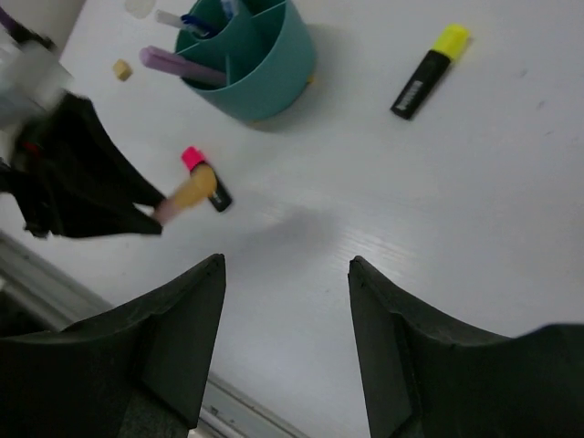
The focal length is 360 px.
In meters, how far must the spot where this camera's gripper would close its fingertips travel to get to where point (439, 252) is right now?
0.229

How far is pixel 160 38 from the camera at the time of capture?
587 mm

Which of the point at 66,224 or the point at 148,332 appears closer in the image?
the point at 148,332

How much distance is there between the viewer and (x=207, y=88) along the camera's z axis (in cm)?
43.0

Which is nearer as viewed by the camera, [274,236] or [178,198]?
[178,198]

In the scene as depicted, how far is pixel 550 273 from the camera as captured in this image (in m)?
0.293

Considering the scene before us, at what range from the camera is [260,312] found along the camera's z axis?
39.8 cm

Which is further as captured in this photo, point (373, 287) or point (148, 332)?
point (373, 287)

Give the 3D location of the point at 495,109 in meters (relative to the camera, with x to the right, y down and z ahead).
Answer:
(0.187, -0.102, 0.340)

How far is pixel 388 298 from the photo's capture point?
96 mm

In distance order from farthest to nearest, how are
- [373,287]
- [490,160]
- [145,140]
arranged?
[145,140]
[490,160]
[373,287]

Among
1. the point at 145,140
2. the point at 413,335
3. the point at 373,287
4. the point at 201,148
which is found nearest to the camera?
the point at 413,335

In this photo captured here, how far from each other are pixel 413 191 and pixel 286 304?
0.178m

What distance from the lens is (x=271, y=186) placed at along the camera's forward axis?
1.407ft

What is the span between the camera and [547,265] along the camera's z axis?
29.5cm

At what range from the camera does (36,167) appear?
246mm

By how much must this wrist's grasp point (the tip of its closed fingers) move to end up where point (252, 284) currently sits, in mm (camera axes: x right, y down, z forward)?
(-49, 59, 262)

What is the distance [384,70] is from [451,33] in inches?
2.93

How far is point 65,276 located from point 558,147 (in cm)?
66.4

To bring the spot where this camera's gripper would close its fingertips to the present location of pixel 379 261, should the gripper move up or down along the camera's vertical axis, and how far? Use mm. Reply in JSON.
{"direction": "down", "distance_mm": 26}

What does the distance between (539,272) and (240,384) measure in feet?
1.028

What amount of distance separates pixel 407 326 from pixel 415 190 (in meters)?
0.298

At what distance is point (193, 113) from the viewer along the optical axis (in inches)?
20.22

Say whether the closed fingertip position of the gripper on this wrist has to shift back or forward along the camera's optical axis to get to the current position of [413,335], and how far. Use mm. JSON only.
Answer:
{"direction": "back", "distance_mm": 80}

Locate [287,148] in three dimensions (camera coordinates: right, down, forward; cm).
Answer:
(-1.5, -8.2, 43.1)

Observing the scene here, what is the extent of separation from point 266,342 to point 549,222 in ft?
0.963

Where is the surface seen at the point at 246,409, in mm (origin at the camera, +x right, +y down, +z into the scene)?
(-57, 207, 382)
